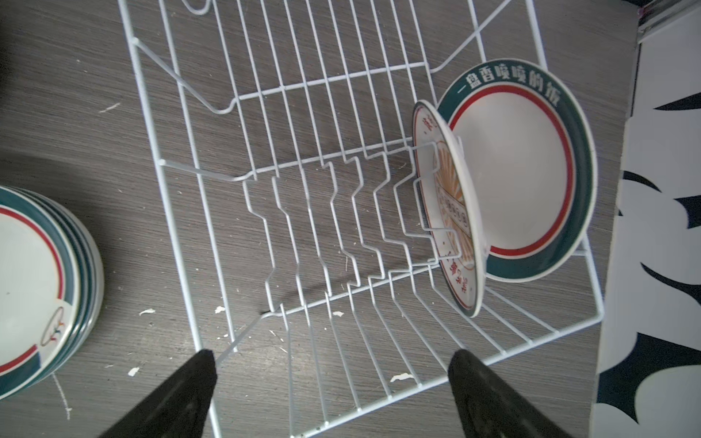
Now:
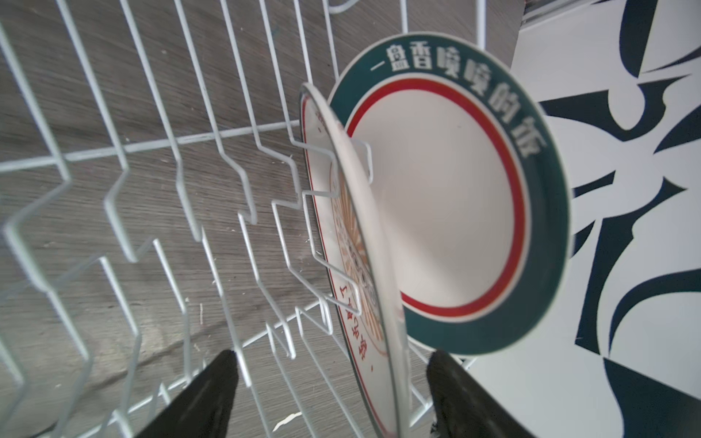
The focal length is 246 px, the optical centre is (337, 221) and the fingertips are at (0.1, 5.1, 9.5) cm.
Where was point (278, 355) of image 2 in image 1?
[398, 303]
